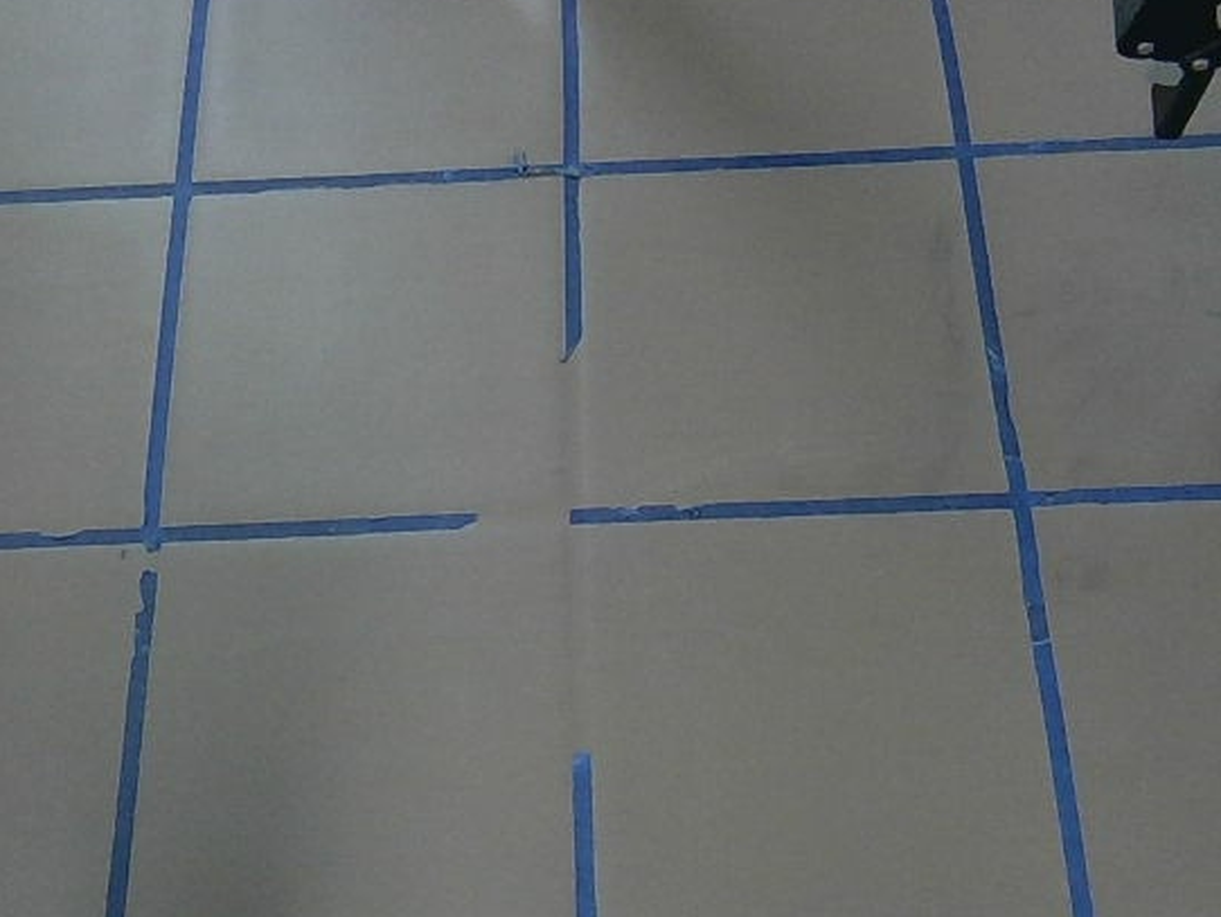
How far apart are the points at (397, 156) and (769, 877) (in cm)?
50.0
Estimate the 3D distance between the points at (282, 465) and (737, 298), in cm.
28.7
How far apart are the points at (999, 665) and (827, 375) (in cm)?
19.5
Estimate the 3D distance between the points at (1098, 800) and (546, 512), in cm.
32.8
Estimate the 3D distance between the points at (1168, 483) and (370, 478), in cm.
44.6
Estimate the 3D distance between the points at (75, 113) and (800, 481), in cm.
53.4
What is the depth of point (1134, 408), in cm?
89.5
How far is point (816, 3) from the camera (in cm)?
103.1
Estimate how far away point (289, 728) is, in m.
0.840
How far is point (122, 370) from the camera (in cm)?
94.3
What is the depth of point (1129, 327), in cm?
91.1
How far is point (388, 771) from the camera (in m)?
0.829
